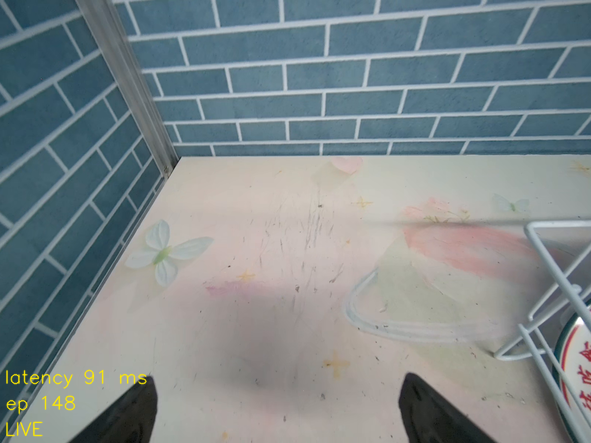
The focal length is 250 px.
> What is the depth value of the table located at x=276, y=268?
about 12.1 inches
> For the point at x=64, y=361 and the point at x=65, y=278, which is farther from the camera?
the point at x=65, y=278
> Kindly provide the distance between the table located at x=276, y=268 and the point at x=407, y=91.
about 13.0 inches
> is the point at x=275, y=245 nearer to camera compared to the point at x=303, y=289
nope
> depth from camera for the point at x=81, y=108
about 13.4 inches
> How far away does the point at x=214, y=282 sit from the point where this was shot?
about 11.7 inches
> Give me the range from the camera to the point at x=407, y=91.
about 16.5 inches
